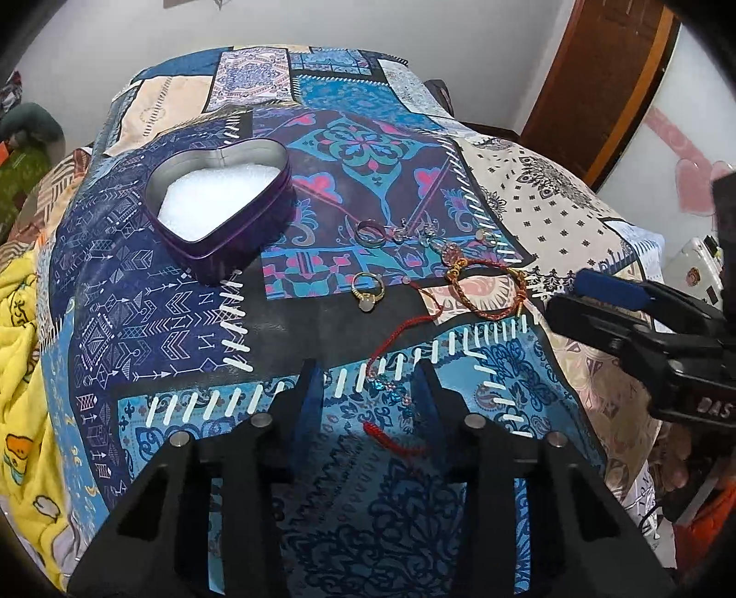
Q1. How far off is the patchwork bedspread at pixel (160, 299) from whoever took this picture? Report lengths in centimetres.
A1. It's 12.6 cm away.

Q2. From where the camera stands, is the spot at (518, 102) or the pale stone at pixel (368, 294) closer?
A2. The pale stone at pixel (368, 294) is nearer.

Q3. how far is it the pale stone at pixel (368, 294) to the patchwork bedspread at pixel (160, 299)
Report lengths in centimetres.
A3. Best guess: 11.9 cm.

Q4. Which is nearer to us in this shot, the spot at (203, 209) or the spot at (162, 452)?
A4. The spot at (162, 452), by the look of it.

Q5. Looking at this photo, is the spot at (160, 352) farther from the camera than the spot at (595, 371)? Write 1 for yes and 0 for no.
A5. 0

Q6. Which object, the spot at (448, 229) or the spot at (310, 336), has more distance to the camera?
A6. The spot at (448, 229), it's more distant.

